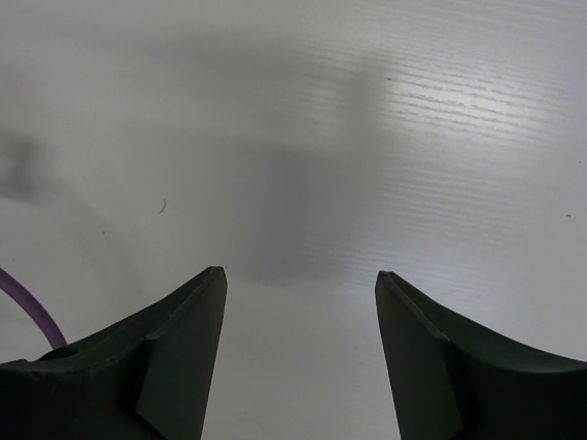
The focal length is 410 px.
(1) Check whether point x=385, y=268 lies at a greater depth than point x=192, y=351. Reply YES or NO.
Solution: YES
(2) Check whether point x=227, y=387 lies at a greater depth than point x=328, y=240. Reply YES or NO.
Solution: YES
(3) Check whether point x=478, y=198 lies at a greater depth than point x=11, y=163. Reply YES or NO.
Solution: NO
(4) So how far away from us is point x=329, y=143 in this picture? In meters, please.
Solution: Around 0.241 m.
